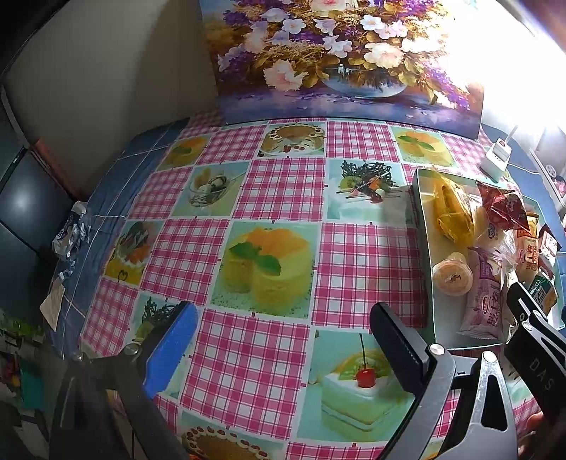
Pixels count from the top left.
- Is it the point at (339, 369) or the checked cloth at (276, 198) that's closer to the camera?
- The point at (339, 369).
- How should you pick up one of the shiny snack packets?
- Grip it gently by an edge so you don't crush what's inside.
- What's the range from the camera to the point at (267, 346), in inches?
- 7.9 inches.
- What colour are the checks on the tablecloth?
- The checks are pink and white.
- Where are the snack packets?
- In the tray on the right
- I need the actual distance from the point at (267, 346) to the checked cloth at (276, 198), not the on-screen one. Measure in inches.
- 7.6 inches.
